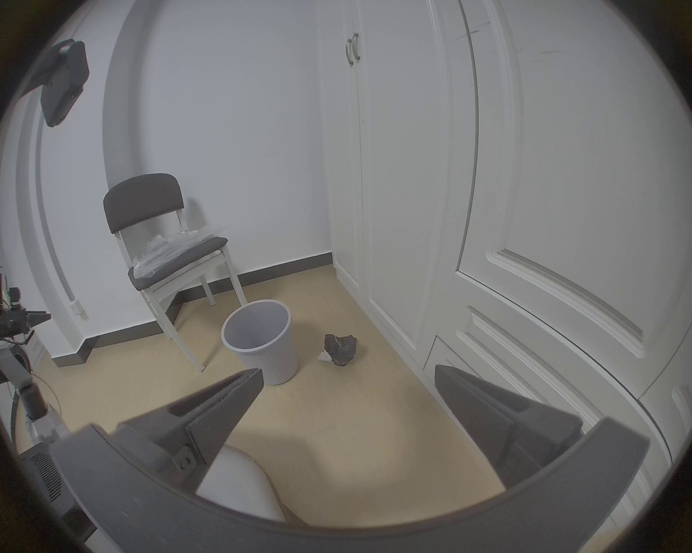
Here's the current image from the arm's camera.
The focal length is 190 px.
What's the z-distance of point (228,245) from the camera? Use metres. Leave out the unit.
1.014
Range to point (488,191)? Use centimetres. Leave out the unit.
23.2
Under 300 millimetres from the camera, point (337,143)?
no
